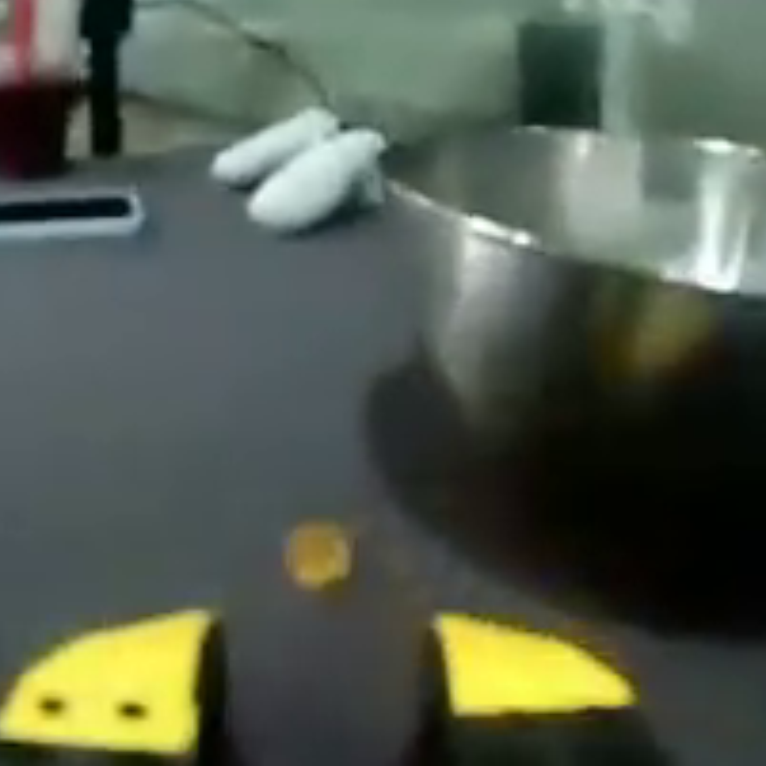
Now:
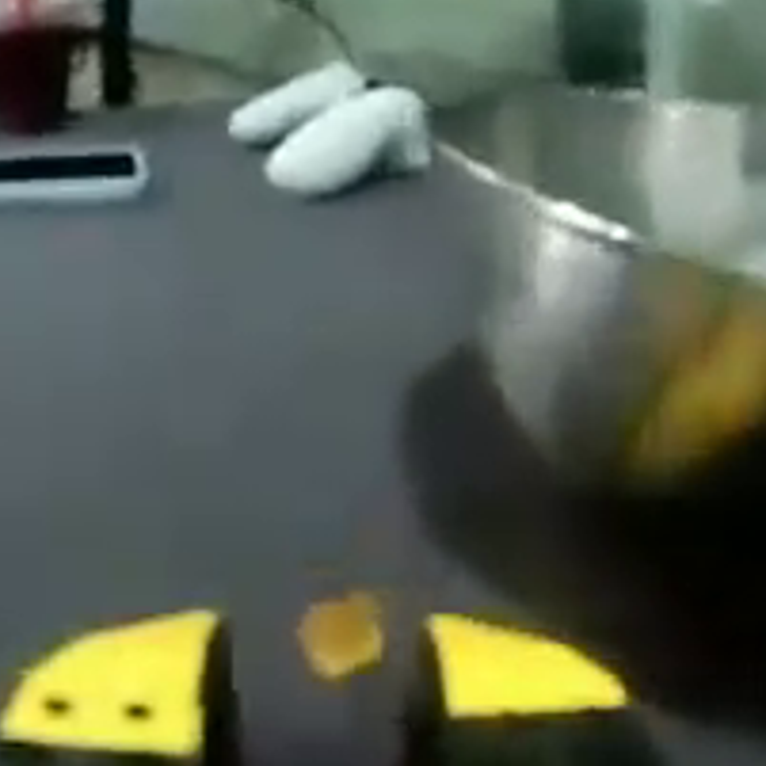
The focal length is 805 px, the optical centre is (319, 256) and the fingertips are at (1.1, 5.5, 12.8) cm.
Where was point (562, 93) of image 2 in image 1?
[504, 132]
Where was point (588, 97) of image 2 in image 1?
[518, 135]
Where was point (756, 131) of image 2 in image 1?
[654, 158]
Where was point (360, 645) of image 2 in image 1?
[328, 561]
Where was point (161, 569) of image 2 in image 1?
[158, 557]
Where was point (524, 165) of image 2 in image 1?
[459, 197]
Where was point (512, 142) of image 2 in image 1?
[450, 179]
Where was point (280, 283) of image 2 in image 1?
[260, 309]
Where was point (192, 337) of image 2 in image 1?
[188, 351]
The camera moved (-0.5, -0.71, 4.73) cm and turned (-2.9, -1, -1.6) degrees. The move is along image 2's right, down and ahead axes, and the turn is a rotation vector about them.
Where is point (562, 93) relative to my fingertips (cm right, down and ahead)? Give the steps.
Match in image 1: (504, 132)
Lens distortion: too large to triangulate
Depth by eye ≈ 23.2 cm
Right of the camera ≈ 7.3 cm
Down from the camera ≈ -4.9 cm
From the fingertips = (right, down, depth) − fingertips = (7.3, -4.9, 23.2) − (1.1, 5.5, 12.8) = (6.2, -10.4, 10.4) cm
Between the fingers? no
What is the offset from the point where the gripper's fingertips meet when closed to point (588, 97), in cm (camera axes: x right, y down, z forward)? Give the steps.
Match in image 1: (518, 135)
Lens distortion: too large to triangulate
Depth by eye ≈ 23.5 cm
Right of the camera ≈ 8.3 cm
Down from the camera ≈ -4.9 cm
From the fingertips = (right, down, depth) − fingertips = (8.3, -4.9, 23.5) − (1.1, 5.5, 12.8) = (7.2, -10.4, 10.7) cm
Between the fingers? no
